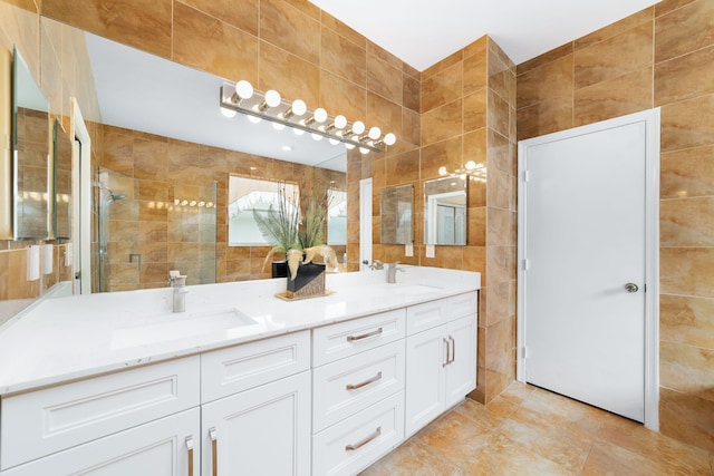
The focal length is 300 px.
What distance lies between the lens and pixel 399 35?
2088mm

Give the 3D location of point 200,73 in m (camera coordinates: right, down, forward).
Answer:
(-0.76, -0.80, 1.43)

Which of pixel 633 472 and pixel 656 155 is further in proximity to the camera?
pixel 656 155

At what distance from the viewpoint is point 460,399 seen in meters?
1.96

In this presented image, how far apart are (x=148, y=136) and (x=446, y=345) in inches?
75.3

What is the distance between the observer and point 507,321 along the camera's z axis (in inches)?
90.8

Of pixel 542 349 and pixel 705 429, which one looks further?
pixel 542 349

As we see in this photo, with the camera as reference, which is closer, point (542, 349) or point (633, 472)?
point (633, 472)

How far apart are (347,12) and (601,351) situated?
9.22ft

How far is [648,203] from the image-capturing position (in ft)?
5.94

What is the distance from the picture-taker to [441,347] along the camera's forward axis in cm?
179

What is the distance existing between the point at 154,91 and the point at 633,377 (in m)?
3.15

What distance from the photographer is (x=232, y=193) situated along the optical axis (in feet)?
4.95

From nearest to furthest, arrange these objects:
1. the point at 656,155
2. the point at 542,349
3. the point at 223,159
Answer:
the point at 223,159 → the point at 656,155 → the point at 542,349

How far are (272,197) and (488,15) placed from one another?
70.9 inches

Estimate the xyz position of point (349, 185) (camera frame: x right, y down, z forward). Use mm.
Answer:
(-52, -372, 2100)

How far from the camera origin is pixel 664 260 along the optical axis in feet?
5.80

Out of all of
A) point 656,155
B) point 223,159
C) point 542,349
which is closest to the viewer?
point 223,159

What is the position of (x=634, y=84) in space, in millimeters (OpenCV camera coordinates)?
(1768, -982, 1885)

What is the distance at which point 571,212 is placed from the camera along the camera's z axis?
84.0 inches

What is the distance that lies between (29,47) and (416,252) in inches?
91.2

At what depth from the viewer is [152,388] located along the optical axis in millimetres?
847

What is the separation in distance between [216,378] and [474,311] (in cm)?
169
